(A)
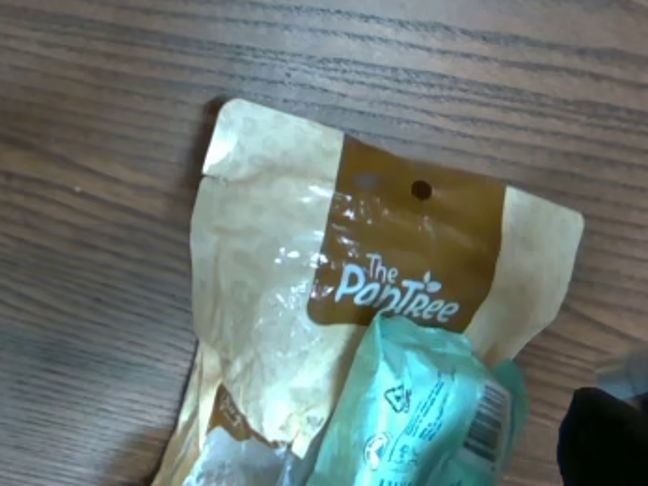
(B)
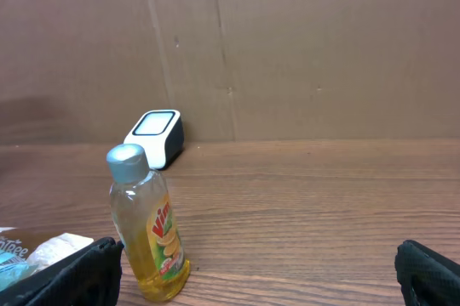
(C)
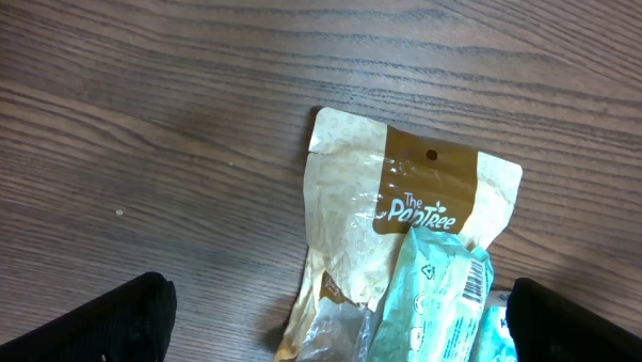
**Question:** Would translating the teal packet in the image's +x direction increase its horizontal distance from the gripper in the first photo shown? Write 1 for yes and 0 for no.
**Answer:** 1

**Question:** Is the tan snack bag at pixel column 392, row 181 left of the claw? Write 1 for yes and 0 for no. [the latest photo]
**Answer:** 0

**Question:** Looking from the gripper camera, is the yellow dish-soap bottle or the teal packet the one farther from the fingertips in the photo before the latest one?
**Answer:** The teal packet.

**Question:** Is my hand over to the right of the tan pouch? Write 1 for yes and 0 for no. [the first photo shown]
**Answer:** 0

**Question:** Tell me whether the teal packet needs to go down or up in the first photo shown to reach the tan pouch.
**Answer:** Up.

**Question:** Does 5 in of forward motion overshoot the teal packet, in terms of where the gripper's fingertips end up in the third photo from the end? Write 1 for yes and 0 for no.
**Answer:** 1

